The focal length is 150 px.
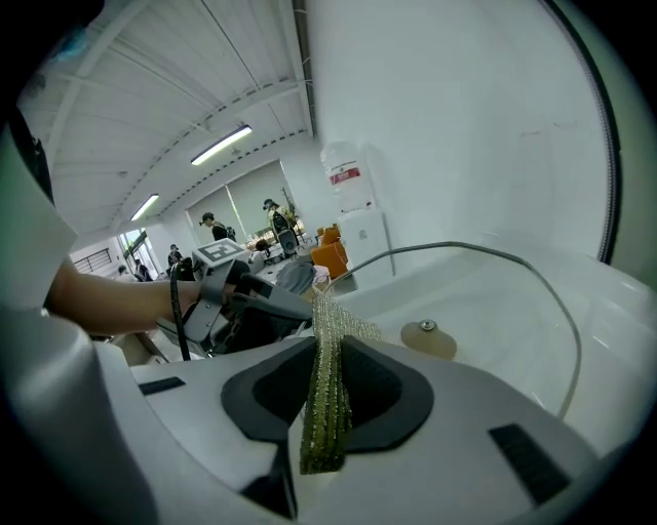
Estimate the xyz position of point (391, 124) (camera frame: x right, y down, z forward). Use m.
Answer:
(0.260, -0.589, 0.509)

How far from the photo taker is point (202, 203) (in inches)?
145.90

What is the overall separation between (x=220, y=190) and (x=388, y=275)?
487.8cm

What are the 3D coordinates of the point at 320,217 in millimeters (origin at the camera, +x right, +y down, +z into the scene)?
(-269, -1151, 3983)

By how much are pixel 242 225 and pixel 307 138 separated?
9.630 feet

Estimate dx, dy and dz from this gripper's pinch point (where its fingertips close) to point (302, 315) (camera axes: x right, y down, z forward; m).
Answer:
(-0.029, 0.014, 0.078)

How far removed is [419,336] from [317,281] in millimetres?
1022

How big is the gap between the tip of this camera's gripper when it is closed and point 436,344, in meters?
0.136

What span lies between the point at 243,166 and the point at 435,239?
15.216ft

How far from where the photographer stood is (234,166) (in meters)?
3.374

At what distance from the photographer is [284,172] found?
3.552m

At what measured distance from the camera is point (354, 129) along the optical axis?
93.3 centimetres

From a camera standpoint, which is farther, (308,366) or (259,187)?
(259,187)

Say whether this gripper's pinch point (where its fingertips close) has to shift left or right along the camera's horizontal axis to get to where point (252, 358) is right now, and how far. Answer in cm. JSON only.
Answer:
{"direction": "left", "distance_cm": 3.3}

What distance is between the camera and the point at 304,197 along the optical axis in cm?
379.4

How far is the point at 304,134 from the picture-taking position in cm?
321.7

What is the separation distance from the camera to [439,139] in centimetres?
32.3

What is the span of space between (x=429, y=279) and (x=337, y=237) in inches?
59.76

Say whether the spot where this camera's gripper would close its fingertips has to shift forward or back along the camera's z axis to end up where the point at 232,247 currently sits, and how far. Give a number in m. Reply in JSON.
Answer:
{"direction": "forward", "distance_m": 0.099}

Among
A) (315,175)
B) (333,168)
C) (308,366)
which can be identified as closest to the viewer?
(308,366)

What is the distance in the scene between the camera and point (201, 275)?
0.177m

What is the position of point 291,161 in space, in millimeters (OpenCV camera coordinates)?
(-1013, -2537, 3458)

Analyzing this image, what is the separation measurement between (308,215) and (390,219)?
3.307 m

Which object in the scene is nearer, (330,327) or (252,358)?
(252,358)

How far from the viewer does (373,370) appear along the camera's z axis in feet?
0.225

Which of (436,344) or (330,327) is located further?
(436,344)

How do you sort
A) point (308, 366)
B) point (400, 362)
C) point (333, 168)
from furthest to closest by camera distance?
point (333, 168) > point (308, 366) > point (400, 362)
